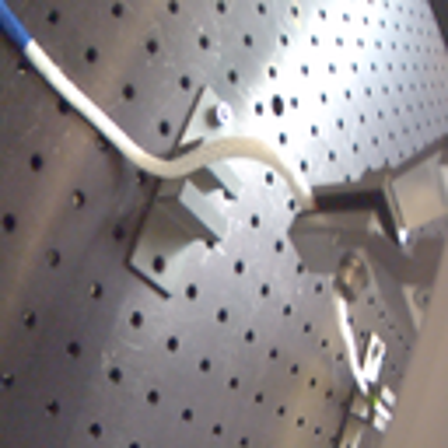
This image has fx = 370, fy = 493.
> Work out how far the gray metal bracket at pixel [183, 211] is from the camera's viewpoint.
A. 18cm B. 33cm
A.
